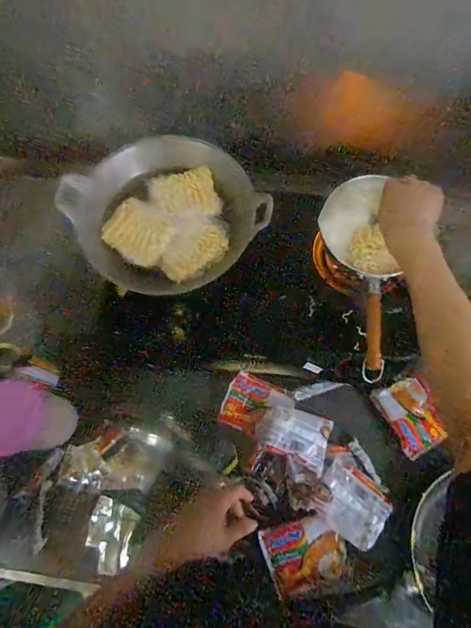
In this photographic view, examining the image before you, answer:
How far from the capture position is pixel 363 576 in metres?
0.605

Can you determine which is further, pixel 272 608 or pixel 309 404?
pixel 309 404

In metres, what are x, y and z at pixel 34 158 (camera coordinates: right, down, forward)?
(-0.304, -0.235, 0.585)

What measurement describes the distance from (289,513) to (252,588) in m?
0.125

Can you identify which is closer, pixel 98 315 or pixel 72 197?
pixel 72 197

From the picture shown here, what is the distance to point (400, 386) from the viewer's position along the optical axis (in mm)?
695

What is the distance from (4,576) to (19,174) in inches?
25.59

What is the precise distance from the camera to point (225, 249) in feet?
2.124

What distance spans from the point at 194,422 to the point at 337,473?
10.43 inches

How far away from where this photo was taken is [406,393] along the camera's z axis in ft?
2.260

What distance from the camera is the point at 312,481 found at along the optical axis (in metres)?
0.657

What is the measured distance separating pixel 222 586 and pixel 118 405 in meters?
0.345

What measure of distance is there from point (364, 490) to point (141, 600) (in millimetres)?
403

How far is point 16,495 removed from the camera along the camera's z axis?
2.209 ft

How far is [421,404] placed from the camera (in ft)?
2.211

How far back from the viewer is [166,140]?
2.187 ft

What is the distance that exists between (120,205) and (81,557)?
601 mm

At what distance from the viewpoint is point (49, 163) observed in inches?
23.79

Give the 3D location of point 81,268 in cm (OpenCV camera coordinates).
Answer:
(-27.5, -8.2, 69.3)

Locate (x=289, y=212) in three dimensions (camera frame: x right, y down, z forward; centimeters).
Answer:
(9.3, -17.3, 66.4)

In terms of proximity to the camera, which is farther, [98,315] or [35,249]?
[98,315]
